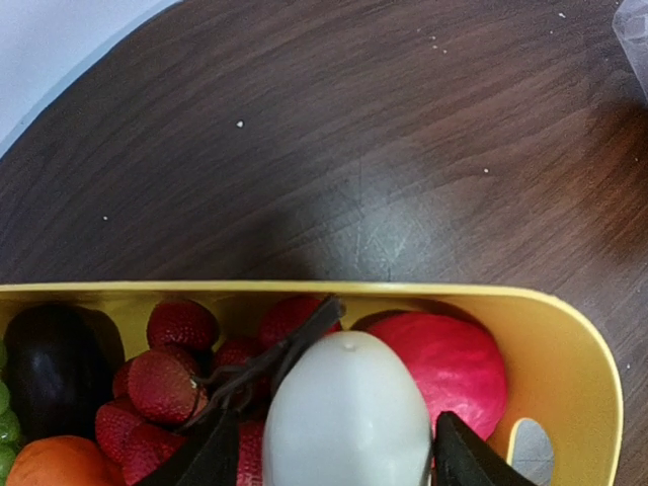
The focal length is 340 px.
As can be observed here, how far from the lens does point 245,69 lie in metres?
0.197

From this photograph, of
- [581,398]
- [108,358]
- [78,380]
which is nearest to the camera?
[581,398]

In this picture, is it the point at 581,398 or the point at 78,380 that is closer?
the point at 581,398

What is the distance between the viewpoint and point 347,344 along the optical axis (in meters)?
0.091

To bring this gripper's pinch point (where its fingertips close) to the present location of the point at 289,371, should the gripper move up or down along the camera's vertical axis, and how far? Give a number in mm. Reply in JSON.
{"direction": "up", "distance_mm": 18}

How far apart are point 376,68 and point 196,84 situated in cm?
11.9

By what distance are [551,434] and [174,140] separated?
254mm

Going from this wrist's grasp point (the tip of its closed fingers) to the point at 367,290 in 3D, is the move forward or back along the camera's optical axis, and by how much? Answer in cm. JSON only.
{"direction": "back", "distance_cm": 1.8}

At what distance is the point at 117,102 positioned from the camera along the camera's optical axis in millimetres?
199

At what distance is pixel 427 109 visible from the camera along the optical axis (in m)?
0.194

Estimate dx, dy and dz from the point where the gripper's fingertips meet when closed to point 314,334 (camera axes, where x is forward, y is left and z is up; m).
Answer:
(0.004, 0.006, 0.029)

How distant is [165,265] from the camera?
0.634ft

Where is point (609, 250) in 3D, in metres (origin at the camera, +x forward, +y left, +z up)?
(0.188, -0.197, 0.002)

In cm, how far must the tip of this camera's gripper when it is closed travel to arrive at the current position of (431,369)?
4.5

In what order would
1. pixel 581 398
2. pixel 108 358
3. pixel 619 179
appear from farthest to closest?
pixel 619 179 → pixel 108 358 → pixel 581 398

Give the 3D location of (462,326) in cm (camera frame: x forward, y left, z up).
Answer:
(13.6, -5.5, -3.1)

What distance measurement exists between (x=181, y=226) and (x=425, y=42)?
0.661 feet

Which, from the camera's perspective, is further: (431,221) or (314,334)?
(431,221)

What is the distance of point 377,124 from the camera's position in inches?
7.65

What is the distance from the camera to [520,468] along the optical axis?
183 mm

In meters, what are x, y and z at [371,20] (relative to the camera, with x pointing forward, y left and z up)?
(0.198, -0.027, 0.161)

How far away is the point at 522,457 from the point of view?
183mm

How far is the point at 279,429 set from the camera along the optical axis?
85 mm

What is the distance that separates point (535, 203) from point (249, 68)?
205mm

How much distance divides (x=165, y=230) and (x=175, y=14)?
0.567 ft

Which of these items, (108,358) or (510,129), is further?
(510,129)

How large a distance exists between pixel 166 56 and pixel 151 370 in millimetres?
211
